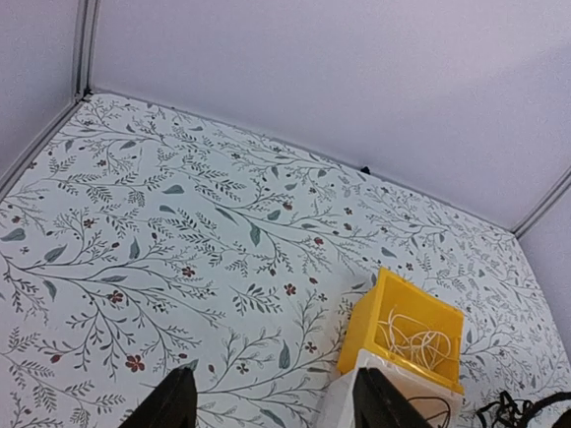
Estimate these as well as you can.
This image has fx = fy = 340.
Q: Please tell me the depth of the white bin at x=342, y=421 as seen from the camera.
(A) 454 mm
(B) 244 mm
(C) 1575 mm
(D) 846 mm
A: B
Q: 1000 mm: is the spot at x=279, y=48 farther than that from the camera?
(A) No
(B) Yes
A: A
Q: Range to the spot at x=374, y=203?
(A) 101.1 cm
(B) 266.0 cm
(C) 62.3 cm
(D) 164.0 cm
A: C
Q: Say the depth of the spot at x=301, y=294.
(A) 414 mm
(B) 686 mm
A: A
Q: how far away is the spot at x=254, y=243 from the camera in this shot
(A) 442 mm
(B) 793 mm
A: A
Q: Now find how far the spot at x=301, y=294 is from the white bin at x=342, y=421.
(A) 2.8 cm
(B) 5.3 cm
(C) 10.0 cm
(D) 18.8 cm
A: D
